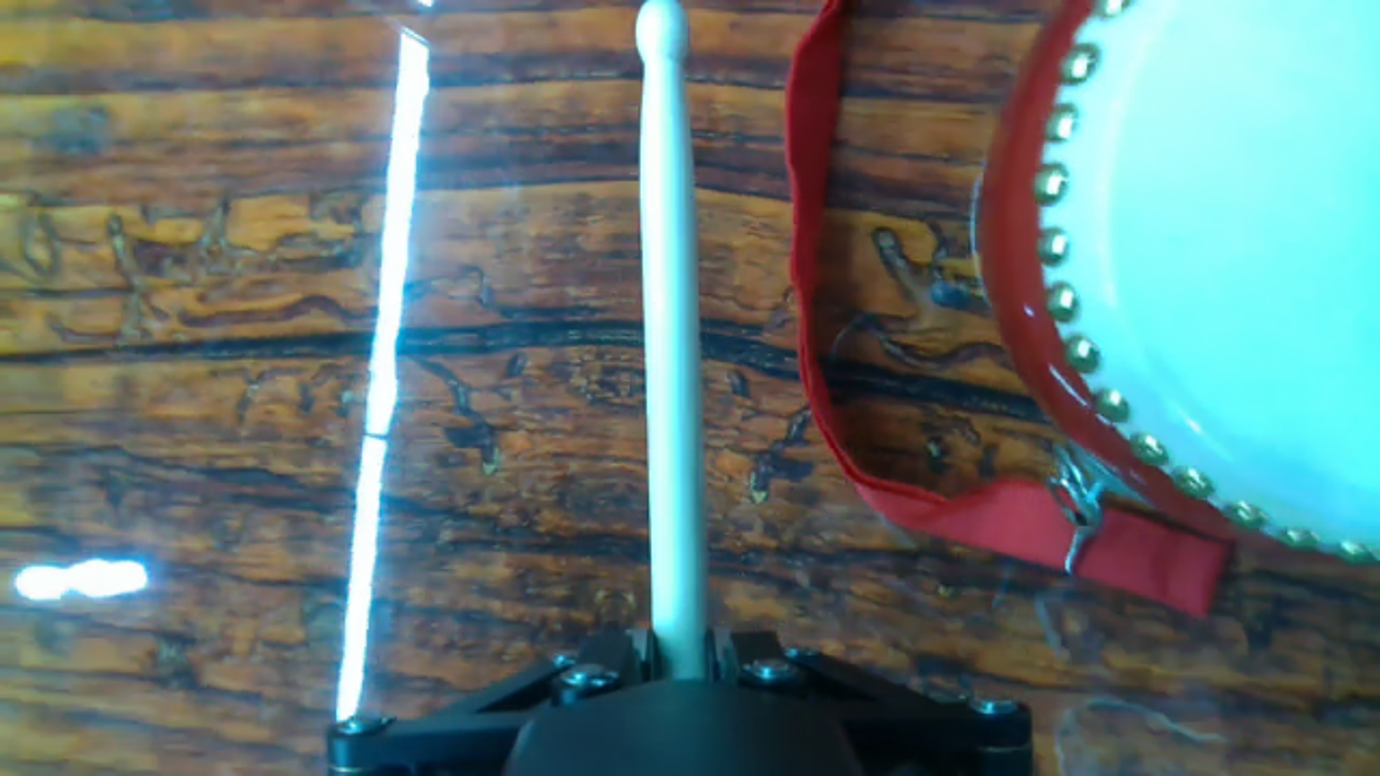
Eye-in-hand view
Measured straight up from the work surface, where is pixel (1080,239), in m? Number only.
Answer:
0.111
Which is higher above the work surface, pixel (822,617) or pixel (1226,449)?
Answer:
pixel (1226,449)
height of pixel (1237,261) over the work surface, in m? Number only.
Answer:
0.115
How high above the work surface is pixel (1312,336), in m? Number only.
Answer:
0.115
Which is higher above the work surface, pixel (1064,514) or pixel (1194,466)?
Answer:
pixel (1194,466)
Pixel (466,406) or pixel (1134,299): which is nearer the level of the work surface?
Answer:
pixel (466,406)
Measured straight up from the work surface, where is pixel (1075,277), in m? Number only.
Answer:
0.109
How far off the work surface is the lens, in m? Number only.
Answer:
0.343
